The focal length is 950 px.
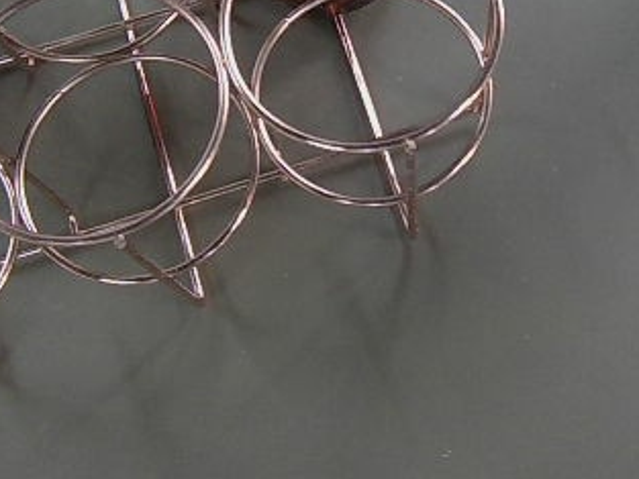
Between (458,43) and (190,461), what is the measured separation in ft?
0.67

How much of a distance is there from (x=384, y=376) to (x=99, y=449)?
0.11 meters

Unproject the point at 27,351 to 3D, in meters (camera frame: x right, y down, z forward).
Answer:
(-0.115, 0.044, 0.391)

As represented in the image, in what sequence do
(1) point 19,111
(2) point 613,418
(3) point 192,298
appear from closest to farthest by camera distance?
(2) point 613,418 → (3) point 192,298 → (1) point 19,111

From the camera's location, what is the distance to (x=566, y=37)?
15.76 inches

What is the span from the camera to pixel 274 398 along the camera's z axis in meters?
0.38

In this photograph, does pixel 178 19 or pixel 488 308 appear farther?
pixel 178 19

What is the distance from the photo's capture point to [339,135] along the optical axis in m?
0.40

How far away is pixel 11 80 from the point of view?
42.3cm

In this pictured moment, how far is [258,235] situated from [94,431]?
98 mm

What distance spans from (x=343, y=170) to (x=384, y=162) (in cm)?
1.8

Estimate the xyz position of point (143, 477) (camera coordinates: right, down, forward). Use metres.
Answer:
(-0.066, 0.090, 0.374)

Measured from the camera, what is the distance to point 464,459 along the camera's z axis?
363 mm

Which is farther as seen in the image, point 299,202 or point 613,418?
point 299,202

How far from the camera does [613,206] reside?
1.248 feet

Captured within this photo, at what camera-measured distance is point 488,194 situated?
1.270 ft

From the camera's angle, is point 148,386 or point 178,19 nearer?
point 148,386

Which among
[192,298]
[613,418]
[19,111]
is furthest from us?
[19,111]

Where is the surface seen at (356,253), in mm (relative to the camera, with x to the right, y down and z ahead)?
(15, 6, 387)

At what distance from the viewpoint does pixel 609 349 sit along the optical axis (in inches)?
14.45

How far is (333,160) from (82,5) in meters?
0.14

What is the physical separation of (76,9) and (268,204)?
129mm

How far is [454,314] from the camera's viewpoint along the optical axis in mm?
377
